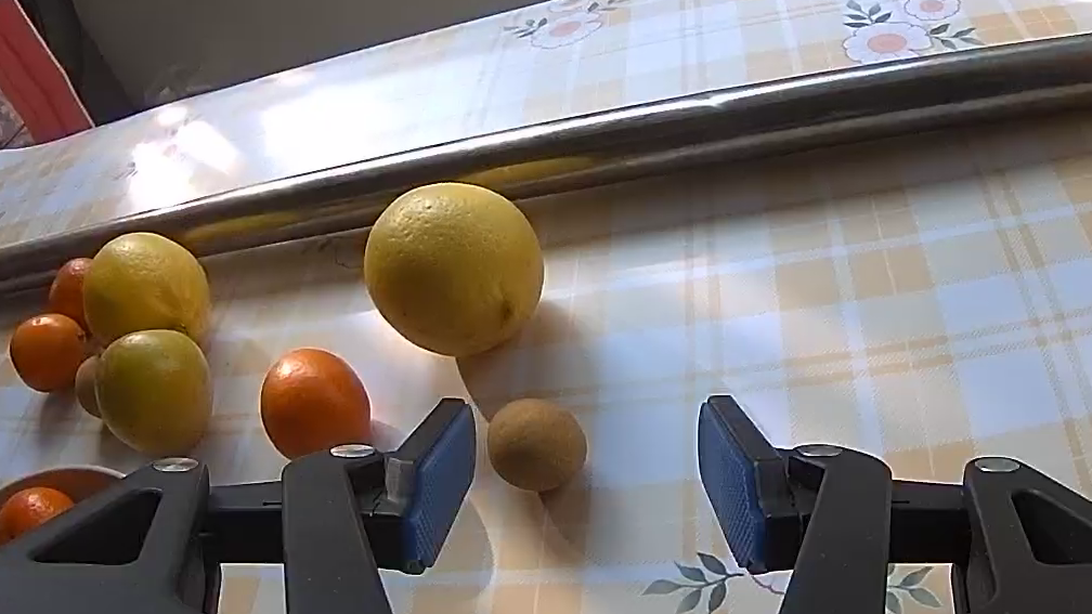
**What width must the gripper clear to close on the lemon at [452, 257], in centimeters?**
5.7 cm

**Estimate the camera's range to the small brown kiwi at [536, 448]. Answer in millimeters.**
Approximately 211 mm.

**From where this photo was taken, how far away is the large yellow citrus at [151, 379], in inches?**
Roughly 9.9 in.

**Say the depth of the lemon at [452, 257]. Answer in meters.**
Roughly 0.239 m.

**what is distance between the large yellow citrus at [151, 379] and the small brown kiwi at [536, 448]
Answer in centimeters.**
Best guess: 14.6 cm.

